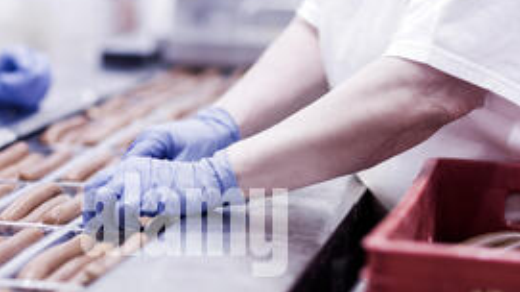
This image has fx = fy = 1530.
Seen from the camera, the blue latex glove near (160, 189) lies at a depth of 1.71 metres.
